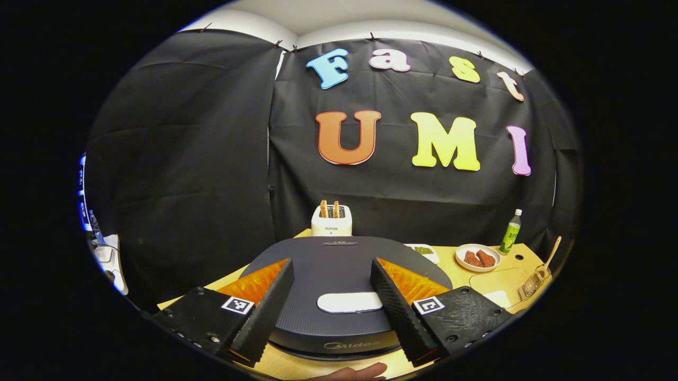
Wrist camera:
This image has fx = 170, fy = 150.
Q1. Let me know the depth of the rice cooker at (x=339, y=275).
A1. It's about 154 mm away.

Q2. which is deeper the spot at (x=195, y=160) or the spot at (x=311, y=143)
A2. The spot at (x=311, y=143) is more distant.

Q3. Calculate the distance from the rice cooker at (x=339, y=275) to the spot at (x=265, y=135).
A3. Best guess: 861 mm.

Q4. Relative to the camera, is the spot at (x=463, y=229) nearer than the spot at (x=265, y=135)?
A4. Yes.

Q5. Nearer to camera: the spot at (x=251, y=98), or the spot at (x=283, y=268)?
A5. The closer one is the spot at (x=283, y=268).

